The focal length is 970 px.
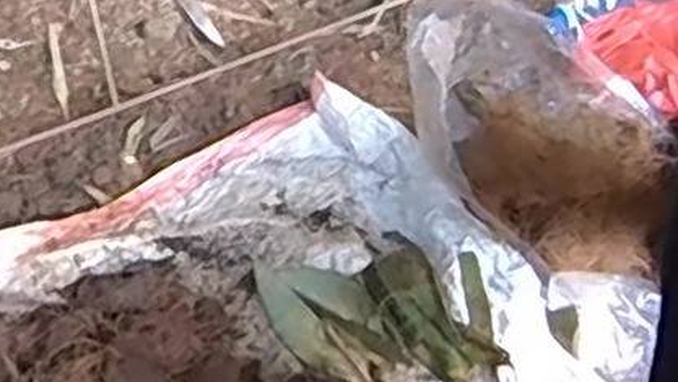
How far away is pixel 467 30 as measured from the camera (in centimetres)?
123.8

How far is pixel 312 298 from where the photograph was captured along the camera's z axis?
1.004 metres

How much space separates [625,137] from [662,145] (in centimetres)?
12.3

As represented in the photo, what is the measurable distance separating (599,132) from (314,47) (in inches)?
16.79

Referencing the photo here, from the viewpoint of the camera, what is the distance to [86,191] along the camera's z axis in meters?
1.099

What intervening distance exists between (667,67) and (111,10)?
0.728 meters

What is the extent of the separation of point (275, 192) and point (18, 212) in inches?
10.67

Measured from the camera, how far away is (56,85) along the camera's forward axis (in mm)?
1222

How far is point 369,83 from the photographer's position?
1.215 m

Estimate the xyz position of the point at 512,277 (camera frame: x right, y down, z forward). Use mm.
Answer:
(174, 86, 968)

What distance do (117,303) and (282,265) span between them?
0.559ft

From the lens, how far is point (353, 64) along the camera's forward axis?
124.2 cm

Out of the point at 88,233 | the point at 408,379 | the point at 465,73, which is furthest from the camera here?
the point at 465,73

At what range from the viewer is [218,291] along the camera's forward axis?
1020 millimetres

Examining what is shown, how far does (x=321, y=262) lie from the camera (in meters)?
1.022

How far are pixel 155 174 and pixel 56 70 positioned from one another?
229mm

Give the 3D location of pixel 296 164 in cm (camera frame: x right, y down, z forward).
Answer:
(-4.7, -3.0, 111.2)

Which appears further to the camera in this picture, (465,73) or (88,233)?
(465,73)

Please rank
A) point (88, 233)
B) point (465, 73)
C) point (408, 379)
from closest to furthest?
point (408, 379) → point (88, 233) → point (465, 73)

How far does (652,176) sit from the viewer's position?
988 mm

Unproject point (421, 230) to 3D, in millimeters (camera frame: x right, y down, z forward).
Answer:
(88, 41, 1028)

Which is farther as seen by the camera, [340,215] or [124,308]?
[340,215]

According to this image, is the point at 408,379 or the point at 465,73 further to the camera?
the point at 465,73
